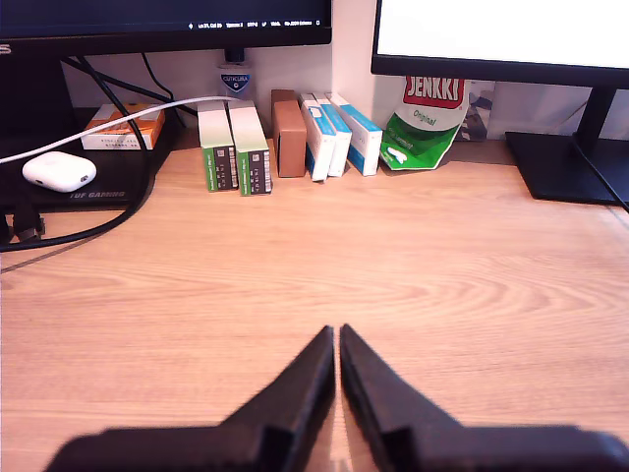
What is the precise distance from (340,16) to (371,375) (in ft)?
1.638

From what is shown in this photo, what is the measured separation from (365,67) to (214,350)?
1.339 feet

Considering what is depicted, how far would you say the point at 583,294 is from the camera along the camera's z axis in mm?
328

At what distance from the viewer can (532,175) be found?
0.477 meters

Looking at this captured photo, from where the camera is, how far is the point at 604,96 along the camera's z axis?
50.4cm

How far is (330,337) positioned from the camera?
0.122 meters

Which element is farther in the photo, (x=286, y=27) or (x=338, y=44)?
(x=338, y=44)

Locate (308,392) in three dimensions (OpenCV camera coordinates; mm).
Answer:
(-4, 30, 91)

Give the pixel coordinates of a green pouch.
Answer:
[425, 118]

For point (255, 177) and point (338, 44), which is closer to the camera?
point (255, 177)

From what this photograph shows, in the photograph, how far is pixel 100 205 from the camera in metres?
0.407

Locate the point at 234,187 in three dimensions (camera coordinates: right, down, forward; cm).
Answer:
(-9.2, -5.8, 44.8)

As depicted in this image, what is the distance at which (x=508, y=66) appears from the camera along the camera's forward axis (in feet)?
1.418

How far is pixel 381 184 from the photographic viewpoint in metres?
0.463

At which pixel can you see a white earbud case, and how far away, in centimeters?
(59, 172), 41.1 centimeters

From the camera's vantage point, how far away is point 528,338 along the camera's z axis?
11.48 inches

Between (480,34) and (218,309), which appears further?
(480,34)

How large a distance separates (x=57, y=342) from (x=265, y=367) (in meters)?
0.133

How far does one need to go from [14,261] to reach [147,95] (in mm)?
268
